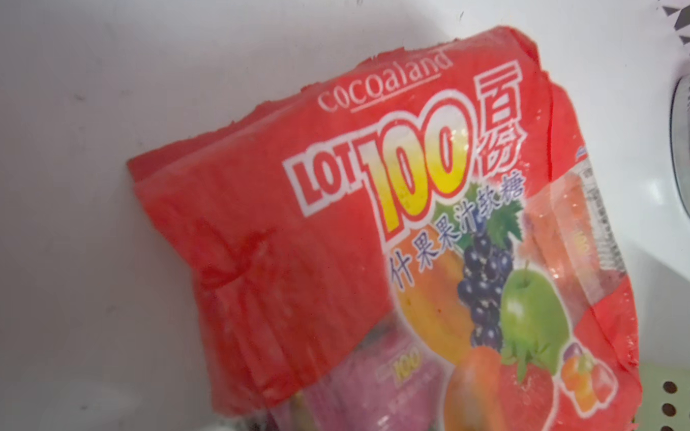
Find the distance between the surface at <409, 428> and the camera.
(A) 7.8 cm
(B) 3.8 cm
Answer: A
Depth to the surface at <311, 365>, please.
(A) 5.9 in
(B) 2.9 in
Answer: B
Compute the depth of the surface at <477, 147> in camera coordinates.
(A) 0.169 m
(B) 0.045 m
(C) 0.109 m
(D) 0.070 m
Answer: C
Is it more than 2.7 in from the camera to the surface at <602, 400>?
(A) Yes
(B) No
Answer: A
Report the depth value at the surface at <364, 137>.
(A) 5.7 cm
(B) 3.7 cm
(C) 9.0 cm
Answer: C
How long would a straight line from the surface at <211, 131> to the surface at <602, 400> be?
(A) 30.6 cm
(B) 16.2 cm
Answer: B
